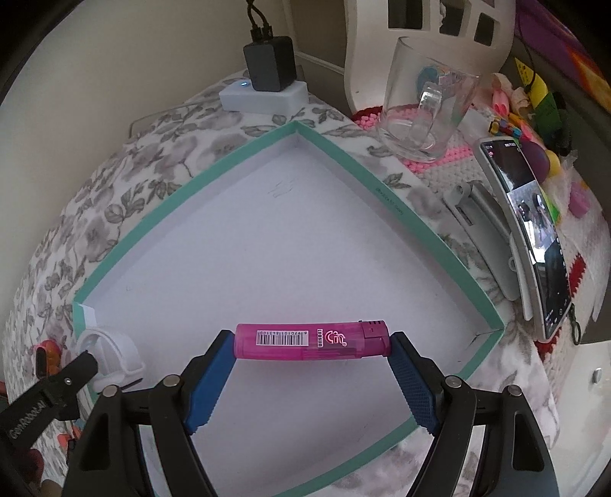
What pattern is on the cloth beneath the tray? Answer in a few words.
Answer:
Grey flowers and leaves
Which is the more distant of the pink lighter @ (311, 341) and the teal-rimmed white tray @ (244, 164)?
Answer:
I think the teal-rimmed white tray.
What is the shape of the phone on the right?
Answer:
The phone is a flat, elongated rectangle with rounded corners.
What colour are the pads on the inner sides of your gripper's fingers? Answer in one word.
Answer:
Blue
